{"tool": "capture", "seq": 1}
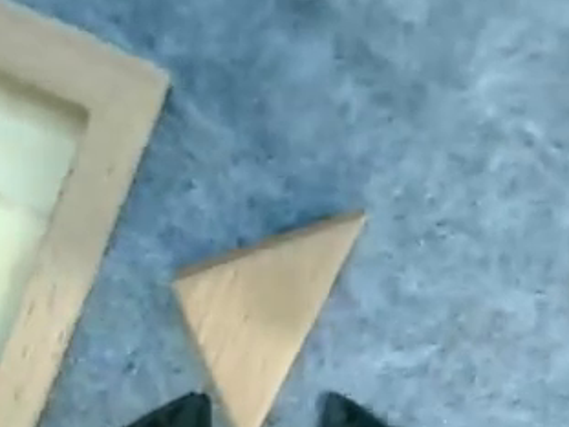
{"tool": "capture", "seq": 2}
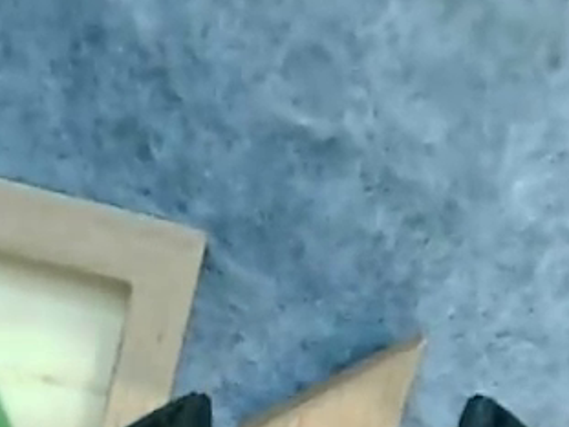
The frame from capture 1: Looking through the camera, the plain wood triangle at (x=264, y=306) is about 13.8 centimetres away.
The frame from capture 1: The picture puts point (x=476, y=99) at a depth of 13.6 centimetres.
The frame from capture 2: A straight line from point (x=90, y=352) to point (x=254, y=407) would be 2.9 centimetres long.
